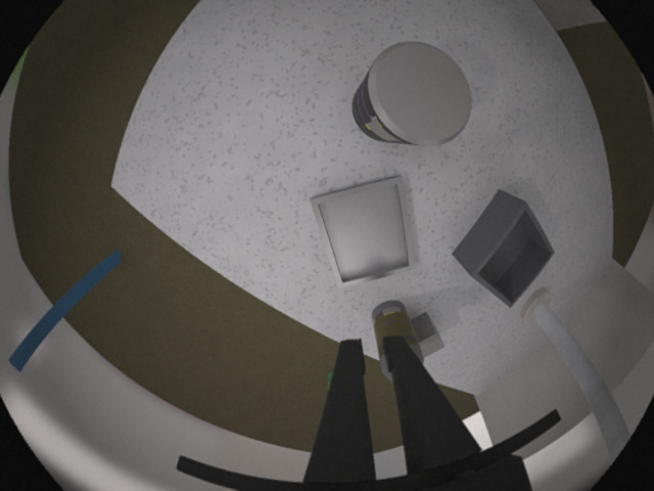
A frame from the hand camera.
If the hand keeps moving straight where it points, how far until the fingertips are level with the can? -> roughly 2.9in
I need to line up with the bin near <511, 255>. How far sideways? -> right 11.1in
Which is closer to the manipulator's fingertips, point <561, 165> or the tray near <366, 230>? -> the tray near <366, 230>
